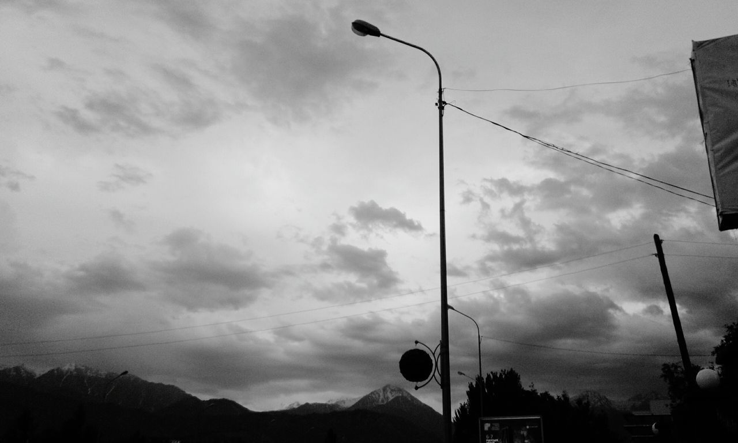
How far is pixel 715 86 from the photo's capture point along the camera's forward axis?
8.88 m

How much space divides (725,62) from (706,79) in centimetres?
42

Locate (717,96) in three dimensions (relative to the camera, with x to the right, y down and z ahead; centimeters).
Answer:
(589, -212, 881)

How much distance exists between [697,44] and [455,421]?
67.7 m

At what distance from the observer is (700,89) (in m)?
8.95

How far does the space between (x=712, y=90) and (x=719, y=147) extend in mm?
1117

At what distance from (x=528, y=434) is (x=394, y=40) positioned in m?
18.4

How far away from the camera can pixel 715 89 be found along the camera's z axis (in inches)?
348

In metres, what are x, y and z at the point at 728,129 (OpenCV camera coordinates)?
(5.89, -1.51, 8.54)

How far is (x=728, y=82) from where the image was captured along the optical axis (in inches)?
347

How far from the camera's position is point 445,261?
36.4 feet

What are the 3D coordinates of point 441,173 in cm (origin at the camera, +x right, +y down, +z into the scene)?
(173, -114, 1245)

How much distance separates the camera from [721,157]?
8.40 metres

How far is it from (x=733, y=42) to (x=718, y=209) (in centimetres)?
323

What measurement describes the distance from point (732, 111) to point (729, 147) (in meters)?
0.71

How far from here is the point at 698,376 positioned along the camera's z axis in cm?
998

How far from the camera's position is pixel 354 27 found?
39.0 ft

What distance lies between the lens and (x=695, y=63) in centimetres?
920
